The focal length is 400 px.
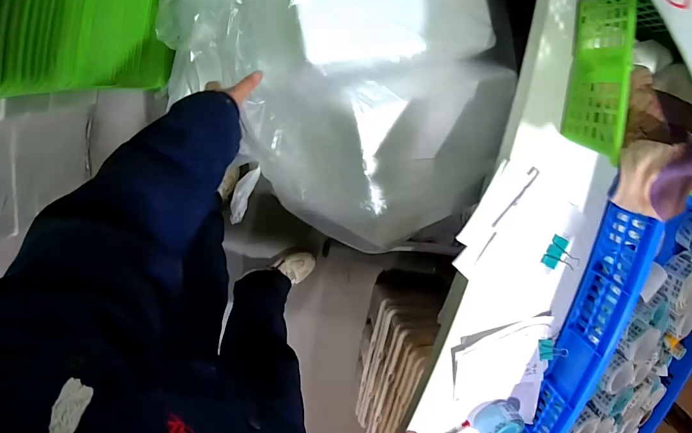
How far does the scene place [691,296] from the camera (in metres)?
0.483

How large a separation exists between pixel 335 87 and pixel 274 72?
5.40 inches

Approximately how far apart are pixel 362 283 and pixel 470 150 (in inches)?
29.61

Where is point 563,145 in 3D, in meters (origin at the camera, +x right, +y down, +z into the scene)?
(0.263, -0.093, 0.427)

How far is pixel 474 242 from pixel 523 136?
13.4 centimetres

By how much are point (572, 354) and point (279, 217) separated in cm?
85.0

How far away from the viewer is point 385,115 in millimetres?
507

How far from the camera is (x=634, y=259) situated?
0.410 metres

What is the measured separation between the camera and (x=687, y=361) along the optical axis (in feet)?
1.793

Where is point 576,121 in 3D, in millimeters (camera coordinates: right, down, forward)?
(258, -113, 383)

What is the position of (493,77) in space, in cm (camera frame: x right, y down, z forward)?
(22.5, -21.9, 55.8)

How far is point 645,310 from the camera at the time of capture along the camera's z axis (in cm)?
48.8

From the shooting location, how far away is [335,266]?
3.937 feet

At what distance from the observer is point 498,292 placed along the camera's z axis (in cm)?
46.7

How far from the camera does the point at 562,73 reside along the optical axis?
0.401 meters

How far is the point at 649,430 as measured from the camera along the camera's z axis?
0.587 metres
